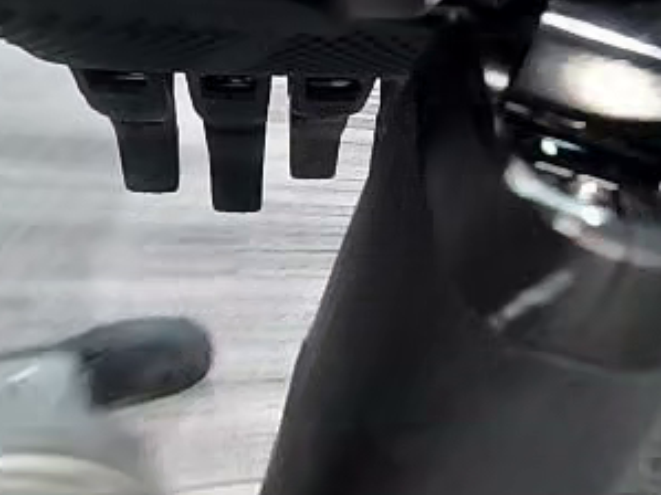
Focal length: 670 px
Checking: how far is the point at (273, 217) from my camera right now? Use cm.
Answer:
The point at (273, 217) sits about 58.1 centimeters away.
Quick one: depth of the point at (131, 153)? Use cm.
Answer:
That's 14.6 centimeters.
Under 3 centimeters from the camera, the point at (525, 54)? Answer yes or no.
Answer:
no
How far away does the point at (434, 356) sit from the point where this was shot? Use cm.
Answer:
I'd estimate 7.5 centimeters.
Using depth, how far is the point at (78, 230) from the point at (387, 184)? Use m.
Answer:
Close to 0.507 meters.
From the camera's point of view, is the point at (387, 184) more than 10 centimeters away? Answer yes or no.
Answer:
no
